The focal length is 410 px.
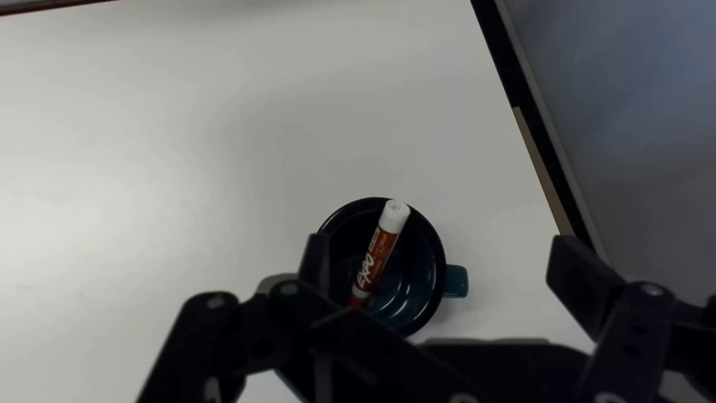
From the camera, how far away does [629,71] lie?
39.19 inches

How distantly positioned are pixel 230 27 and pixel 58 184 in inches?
8.42

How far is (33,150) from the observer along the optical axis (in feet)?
1.172

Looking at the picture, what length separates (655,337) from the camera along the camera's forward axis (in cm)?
8.9

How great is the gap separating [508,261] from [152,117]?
36.6 centimetres

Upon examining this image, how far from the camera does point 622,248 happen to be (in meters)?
1.137

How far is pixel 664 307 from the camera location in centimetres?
10.6

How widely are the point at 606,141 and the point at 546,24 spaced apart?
0.395 metres

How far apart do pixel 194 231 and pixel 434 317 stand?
23.4 centimetres

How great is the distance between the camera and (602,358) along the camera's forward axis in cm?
8.0

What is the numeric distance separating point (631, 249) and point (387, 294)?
103.7cm

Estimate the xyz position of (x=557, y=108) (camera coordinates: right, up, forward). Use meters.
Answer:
(0.600, 0.289, 1.247)

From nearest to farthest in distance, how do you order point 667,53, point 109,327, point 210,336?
1. point 210,336
2. point 109,327
3. point 667,53

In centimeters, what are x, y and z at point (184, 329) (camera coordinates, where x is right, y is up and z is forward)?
(-4.2, -3.0, 9.7)

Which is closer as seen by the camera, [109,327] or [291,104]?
[109,327]

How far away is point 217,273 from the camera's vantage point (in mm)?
363

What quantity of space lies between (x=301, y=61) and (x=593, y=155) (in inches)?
40.59

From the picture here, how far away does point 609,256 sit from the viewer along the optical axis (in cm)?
118.8

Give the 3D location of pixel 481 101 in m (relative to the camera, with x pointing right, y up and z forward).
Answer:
(0.129, 0.109, 0.439)

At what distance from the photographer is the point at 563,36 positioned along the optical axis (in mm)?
1165

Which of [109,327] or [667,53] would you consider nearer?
[109,327]

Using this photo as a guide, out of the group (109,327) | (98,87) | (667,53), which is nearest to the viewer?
(109,327)

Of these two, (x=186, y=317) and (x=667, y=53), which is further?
(x=667, y=53)
